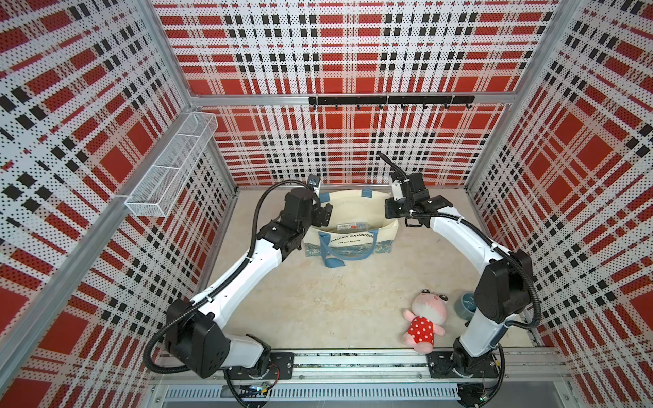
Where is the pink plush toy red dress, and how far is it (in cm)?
(427, 315), 78.6 cm
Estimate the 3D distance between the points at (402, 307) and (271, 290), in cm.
47.4
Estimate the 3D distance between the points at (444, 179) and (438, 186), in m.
0.045
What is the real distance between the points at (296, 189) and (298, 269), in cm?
45.9
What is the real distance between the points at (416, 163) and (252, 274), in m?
0.963
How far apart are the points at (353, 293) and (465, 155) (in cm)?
80.6
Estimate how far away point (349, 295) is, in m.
0.899
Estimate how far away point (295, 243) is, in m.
0.577
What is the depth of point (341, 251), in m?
0.999
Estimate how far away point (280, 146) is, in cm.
110.5
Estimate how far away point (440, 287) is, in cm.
90.8
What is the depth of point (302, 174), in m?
1.244
